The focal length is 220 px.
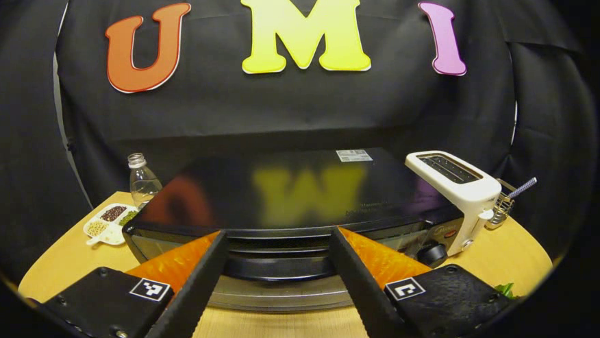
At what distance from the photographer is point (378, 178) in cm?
23.3

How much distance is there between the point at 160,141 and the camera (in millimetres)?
483

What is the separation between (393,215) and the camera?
171 mm

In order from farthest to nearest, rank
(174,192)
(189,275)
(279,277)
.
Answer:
1. (174,192)
2. (279,277)
3. (189,275)

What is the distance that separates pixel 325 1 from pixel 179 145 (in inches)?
23.21

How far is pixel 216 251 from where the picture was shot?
4.82 inches

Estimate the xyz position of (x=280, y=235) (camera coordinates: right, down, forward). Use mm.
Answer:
(-14, 56, 156)

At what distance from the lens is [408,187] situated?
211 millimetres

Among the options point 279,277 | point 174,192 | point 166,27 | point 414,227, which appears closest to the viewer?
point 279,277

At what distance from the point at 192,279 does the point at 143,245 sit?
0.11 metres

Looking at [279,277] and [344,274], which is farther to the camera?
[279,277]

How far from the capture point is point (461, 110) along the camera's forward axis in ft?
1.81

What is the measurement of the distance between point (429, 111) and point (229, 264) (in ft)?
2.13

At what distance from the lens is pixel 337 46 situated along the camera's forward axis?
1.553ft

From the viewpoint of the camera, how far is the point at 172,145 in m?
0.49

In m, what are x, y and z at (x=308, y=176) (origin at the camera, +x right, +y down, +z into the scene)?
(0.010, 0.010, 0.246)

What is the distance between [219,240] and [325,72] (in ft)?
1.63

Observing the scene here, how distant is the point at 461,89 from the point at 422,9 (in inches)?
12.46

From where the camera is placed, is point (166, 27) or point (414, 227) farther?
point (166, 27)

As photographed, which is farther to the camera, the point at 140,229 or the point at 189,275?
the point at 140,229

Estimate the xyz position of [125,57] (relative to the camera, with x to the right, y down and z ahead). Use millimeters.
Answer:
(-481, -336, 383)

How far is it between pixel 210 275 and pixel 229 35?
1.842ft

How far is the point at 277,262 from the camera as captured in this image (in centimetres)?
15.4
